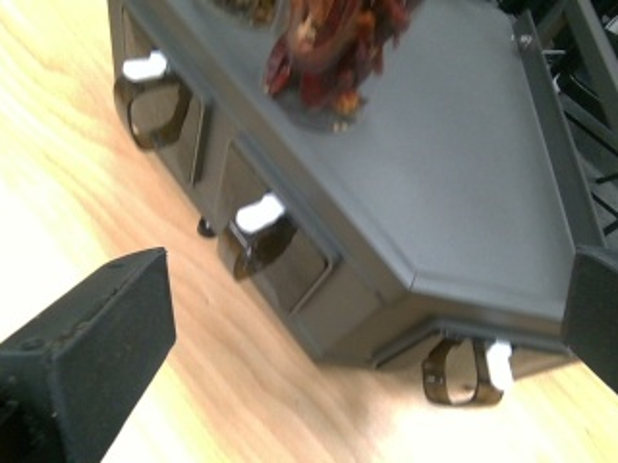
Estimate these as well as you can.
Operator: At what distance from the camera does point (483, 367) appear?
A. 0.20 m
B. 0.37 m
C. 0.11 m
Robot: A. 0.20 m
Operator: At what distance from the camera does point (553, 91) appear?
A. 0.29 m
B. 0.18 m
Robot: A. 0.29 m
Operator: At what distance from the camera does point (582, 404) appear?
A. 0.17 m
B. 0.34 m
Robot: B. 0.34 m
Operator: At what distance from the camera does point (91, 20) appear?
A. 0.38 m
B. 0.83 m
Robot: A. 0.38 m
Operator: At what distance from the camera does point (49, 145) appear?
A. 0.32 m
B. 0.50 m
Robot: A. 0.32 m
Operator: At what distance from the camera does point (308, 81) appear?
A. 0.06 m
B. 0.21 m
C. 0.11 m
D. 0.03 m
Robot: B. 0.21 m
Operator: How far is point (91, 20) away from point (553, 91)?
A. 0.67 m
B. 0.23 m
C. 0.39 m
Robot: C. 0.39 m
